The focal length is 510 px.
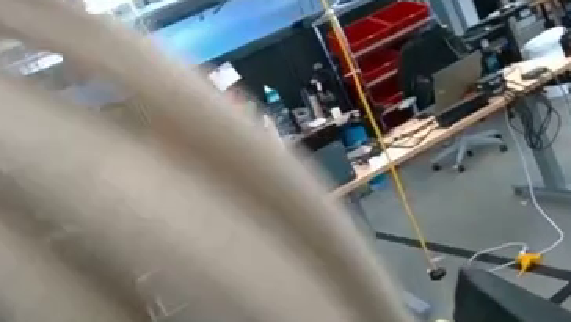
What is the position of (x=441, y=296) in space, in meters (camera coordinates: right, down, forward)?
(0.822, 0.711, 2.583)

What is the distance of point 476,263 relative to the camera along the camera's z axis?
8.972 feet

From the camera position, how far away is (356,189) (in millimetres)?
2642

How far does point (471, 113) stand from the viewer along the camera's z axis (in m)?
2.879

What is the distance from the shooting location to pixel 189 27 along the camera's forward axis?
206.45 inches

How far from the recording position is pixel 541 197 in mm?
3115

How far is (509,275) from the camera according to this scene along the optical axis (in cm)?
248.4

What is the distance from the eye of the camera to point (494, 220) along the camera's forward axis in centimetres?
309.7

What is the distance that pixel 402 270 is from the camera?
304.0cm

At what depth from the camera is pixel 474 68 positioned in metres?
3.120
